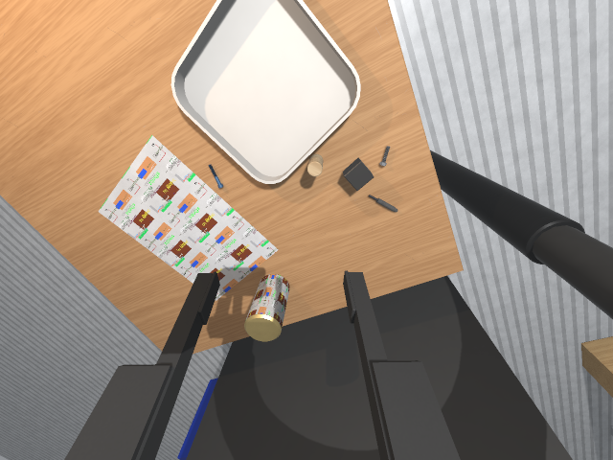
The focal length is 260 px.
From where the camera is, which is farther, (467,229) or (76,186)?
(467,229)

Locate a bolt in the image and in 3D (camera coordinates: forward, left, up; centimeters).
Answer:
(385, 156), at (41.1, -12.7, 11.8)

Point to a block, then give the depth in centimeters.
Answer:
(357, 174), 40.0 centimeters

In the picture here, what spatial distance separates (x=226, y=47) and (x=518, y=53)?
1.038 metres

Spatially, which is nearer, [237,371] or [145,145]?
[145,145]

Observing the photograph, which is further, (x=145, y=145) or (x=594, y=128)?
(x=594, y=128)

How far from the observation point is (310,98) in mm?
384

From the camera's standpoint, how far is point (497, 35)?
854mm

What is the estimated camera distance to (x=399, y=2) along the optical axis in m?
0.834

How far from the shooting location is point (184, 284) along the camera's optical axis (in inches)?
22.59

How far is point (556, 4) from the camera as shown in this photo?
0.808 meters

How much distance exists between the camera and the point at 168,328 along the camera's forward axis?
0.644 meters

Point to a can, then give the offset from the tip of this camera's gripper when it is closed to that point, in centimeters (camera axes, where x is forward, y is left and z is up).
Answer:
[268, 309], offset (31.9, 5.4, -11.5)

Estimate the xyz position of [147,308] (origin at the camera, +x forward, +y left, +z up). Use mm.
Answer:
(617, 383, -189)

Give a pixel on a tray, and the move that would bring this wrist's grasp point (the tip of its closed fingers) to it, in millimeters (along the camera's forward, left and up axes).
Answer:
(265, 83), offset (250, 48, 241)

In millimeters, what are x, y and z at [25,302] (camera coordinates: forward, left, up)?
(1622, 1785, -459)

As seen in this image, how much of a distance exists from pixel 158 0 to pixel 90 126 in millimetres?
228

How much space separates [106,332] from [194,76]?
6.464 feet

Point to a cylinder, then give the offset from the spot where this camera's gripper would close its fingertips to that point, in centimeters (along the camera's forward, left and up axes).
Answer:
(315,165), offset (24.2, -2.6, 11.8)

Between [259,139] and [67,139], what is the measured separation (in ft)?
1.112

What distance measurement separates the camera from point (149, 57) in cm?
37.9

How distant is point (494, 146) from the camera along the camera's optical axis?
100.8cm

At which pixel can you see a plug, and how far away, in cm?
[384, 203], 44.5 cm
